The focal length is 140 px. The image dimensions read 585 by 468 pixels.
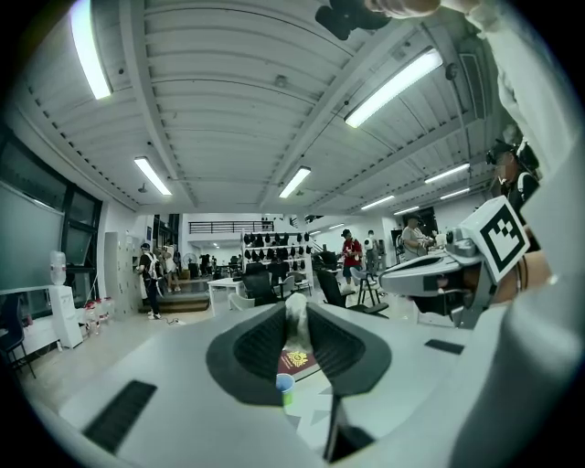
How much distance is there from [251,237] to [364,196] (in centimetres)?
364.6

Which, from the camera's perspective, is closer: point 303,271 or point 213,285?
point 213,285

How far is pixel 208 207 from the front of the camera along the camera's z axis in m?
3.586

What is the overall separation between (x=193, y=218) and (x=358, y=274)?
5011 mm

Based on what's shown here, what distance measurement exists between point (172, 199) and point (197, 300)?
2719mm

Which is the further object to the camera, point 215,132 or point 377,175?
point 377,175

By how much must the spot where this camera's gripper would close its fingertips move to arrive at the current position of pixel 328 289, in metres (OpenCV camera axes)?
(0.330, 0.449, 1.087)

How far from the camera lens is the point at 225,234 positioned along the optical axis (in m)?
4.292

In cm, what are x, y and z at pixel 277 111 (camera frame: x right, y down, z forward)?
(-17.4, -149.0, 131.3)

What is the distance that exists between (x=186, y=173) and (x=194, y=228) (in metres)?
2.496

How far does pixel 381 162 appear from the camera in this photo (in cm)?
234.9

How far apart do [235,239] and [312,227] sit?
8.417 feet

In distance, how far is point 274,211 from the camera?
4.033 meters

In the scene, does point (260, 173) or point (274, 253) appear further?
point (274, 253)

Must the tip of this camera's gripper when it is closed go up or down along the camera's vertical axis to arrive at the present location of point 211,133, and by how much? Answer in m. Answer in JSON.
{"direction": "up", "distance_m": 1.431}

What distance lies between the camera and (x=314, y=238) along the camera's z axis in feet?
15.973

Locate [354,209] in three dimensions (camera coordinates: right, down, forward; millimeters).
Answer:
(2075, -844, 4313)

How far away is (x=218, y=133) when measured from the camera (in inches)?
58.71

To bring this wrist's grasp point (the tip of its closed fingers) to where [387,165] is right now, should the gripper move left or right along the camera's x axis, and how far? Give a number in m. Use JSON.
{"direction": "right", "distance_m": 1.905}

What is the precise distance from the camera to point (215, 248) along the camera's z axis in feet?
15.196

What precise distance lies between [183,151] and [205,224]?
2.976 m

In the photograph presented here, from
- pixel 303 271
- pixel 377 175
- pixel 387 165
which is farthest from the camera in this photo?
pixel 303 271

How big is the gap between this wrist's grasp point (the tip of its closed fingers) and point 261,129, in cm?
212.1

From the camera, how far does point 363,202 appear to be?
4.131 metres

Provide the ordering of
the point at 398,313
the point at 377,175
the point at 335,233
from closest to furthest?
1. the point at 398,313
2. the point at 377,175
3. the point at 335,233

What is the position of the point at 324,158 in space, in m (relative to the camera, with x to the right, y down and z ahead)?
(0.598, -1.430, 2.336)

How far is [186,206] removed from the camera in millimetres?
3263
